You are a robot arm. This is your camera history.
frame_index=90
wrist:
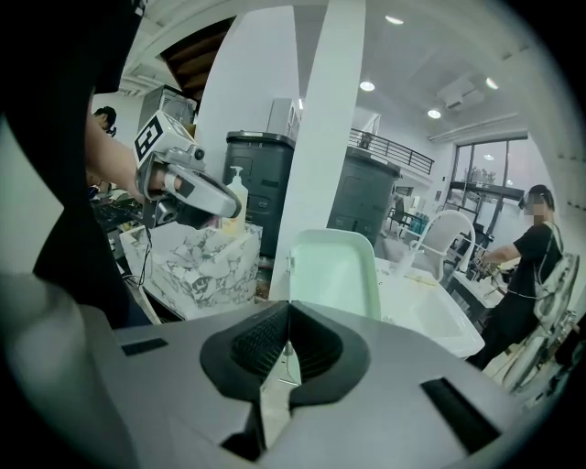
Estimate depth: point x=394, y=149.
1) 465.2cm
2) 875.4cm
1) 465.2cm
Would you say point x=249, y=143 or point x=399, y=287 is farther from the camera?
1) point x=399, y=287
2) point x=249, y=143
2) point x=249, y=143
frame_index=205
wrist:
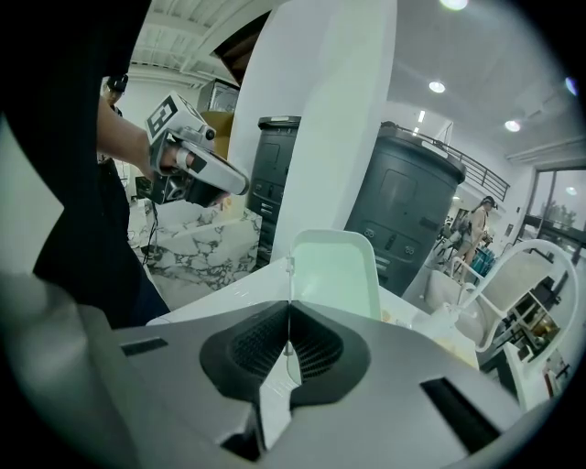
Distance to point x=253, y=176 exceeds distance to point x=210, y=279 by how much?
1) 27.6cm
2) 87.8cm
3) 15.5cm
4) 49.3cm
4) 49.3cm
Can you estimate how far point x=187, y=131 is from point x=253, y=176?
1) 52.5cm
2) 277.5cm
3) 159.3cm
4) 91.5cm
4) 91.5cm
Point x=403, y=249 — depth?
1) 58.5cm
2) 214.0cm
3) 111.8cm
1) 58.5cm
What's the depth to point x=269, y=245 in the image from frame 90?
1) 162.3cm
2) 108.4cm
2) 108.4cm
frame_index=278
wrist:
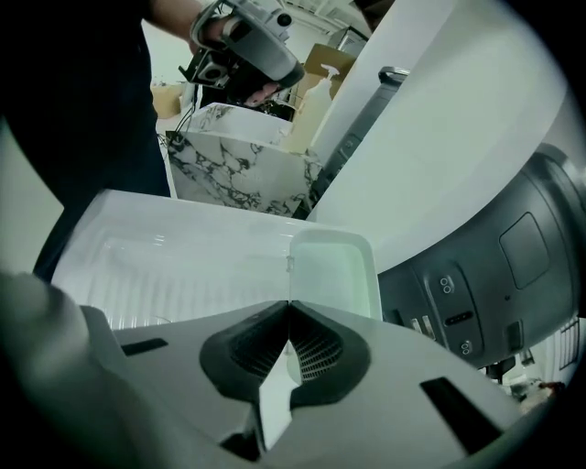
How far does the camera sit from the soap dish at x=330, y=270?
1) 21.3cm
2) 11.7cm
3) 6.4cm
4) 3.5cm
2) 11.7cm
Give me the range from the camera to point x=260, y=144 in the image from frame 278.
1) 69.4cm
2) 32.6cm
2) 32.6cm
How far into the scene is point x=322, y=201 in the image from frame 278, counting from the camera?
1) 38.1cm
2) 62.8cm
1) 38.1cm
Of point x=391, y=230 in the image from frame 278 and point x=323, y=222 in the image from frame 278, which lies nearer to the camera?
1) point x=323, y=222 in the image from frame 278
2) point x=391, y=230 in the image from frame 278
2) point x=391, y=230 in the image from frame 278
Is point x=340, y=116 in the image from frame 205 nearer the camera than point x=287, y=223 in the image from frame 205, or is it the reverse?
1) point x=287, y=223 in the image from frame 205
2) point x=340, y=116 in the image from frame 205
2) point x=340, y=116 in the image from frame 205
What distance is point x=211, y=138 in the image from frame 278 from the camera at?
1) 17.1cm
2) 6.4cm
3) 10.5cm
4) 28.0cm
4) 28.0cm
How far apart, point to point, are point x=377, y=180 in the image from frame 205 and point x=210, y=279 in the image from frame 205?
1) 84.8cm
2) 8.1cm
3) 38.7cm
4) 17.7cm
1) 84.8cm
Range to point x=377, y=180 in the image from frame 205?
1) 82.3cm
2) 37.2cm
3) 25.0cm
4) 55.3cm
4) 55.3cm
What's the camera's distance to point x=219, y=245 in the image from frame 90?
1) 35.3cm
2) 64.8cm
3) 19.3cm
2) 64.8cm
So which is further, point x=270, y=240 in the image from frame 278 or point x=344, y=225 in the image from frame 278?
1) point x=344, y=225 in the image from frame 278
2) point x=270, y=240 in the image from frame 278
1) point x=344, y=225 in the image from frame 278
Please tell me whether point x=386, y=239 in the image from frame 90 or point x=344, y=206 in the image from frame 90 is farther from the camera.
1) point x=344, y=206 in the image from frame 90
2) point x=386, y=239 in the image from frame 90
2) point x=386, y=239 in the image from frame 90
